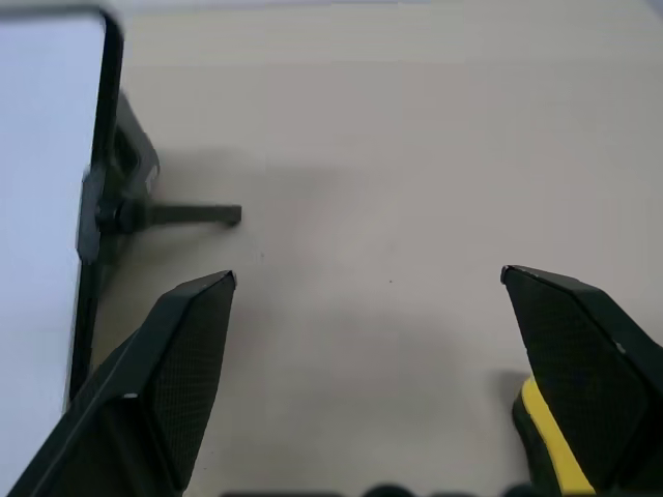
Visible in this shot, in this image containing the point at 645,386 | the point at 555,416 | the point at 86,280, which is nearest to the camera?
the point at 645,386

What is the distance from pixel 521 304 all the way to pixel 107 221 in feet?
0.451

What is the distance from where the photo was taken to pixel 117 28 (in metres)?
0.156

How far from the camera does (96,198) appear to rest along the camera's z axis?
0.487 ft

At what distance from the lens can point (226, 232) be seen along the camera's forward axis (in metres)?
0.235

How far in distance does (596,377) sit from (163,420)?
7.0cm

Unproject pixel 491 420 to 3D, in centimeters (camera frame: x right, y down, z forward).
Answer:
(6.6, 6.9, 16.2)

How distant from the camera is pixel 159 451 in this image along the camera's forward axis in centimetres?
6.2

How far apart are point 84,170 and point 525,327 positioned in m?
0.154

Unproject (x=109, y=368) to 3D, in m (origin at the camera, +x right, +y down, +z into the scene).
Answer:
(-0.033, 0.018, 0.062)

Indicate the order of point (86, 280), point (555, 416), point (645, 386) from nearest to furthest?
point (645, 386) < point (555, 416) < point (86, 280)

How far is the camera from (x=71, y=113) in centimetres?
15.3

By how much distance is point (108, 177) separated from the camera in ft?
0.491

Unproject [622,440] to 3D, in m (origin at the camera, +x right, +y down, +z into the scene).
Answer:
(0.046, 0.030, 0.063)

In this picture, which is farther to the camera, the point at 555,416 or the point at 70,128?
the point at 70,128

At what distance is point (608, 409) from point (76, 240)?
162 mm

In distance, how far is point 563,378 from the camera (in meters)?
0.077

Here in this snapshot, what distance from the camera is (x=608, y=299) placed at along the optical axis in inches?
2.88

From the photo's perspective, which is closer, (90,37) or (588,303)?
(588,303)

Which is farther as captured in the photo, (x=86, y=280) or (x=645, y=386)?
(x=86, y=280)

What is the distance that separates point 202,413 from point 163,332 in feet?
0.066

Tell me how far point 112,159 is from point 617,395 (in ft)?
0.541

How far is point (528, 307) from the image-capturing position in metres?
0.091
